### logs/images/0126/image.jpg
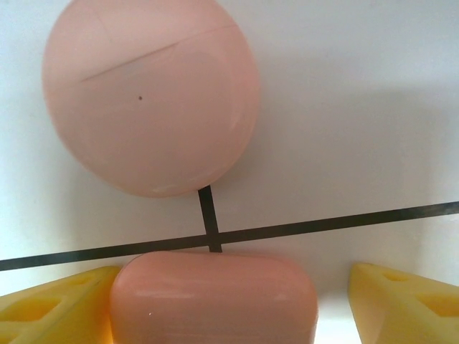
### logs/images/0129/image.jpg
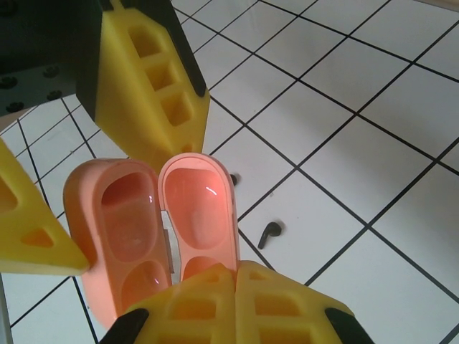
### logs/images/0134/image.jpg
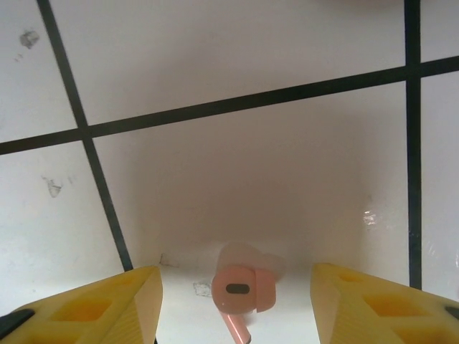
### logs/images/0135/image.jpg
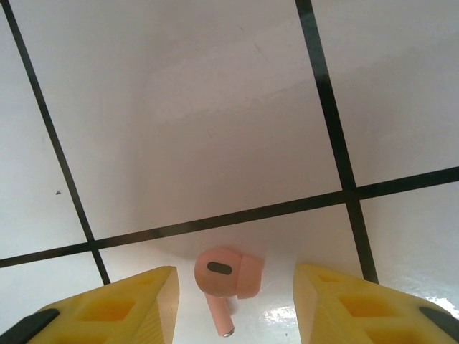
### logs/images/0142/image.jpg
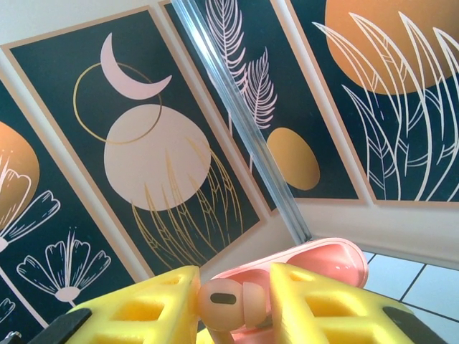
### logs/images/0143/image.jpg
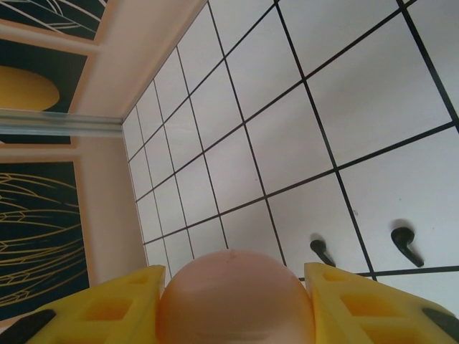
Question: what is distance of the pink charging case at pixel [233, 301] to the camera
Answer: Looks like 77 millimeters.

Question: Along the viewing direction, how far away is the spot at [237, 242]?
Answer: The spot at [237, 242] sits about 392 millimeters away.

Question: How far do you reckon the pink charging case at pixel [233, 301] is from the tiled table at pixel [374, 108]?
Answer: Close to 227 millimeters.

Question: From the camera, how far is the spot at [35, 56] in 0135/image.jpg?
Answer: The depth is 105 millimeters.

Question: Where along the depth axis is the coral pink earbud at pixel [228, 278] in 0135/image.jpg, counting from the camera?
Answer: Its depth is about 94 millimeters.

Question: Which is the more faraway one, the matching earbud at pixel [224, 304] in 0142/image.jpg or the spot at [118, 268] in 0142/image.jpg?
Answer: The spot at [118, 268] in 0142/image.jpg, I'd say.

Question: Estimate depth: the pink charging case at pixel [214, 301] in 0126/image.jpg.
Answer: The pink charging case at pixel [214, 301] in 0126/image.jpg sits about 75 millimeters away.

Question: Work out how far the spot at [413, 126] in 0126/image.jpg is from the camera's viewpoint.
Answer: Approximately 78 millimeters.

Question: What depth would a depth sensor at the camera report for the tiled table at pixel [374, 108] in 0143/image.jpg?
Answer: Close to 243 millimeters.

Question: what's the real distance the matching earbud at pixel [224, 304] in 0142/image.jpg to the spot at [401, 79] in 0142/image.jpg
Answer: ~464 millimeters

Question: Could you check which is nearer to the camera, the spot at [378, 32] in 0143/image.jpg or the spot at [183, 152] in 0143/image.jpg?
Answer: The spot at [378, 32] in 0143/image.jpg is nearer.

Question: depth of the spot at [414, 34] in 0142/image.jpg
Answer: 382 millimeters, roughly.

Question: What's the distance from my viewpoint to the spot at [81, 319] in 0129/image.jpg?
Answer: Looks like 331 millimeters.

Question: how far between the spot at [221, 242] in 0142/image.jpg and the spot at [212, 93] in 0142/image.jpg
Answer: Close to 392 millimeters.

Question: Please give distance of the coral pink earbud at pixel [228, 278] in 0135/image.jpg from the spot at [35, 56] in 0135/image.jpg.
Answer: That's roughly 108 millimeters.

